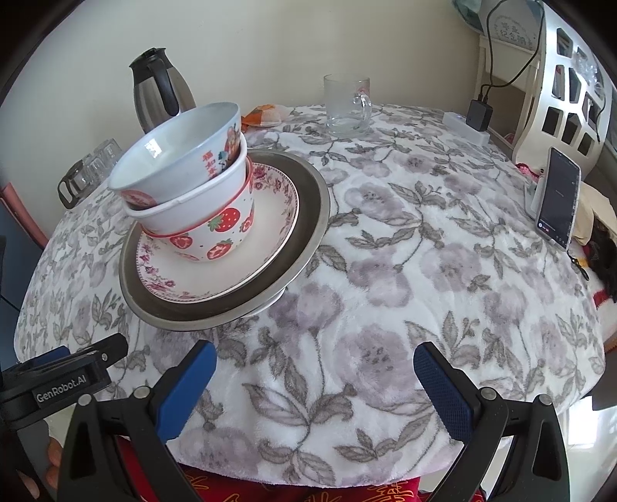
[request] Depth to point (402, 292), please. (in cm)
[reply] Roughly 20.9 centimeters.
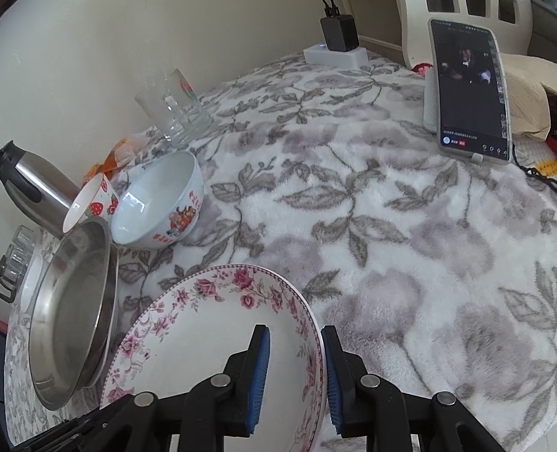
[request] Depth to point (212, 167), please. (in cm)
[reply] Roughly 30.0 centimeters.
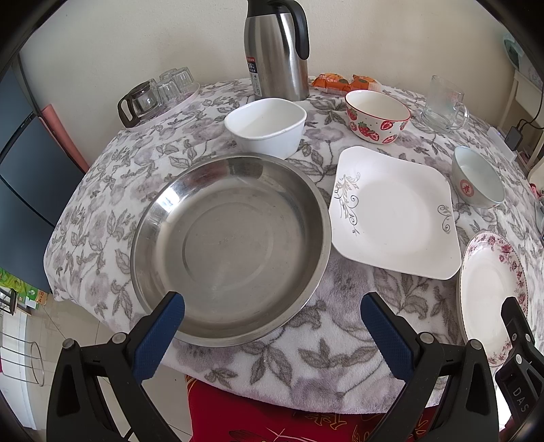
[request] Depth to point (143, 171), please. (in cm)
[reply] Roughly 34.1 centimeters.
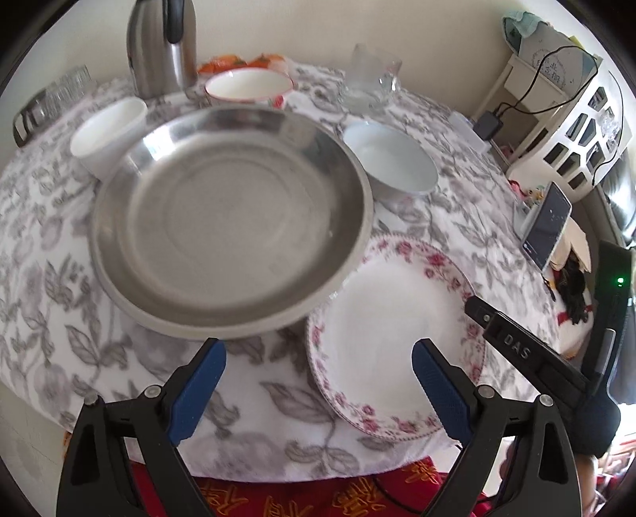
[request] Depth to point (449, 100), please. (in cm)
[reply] Roughly 48.8 centimeters.
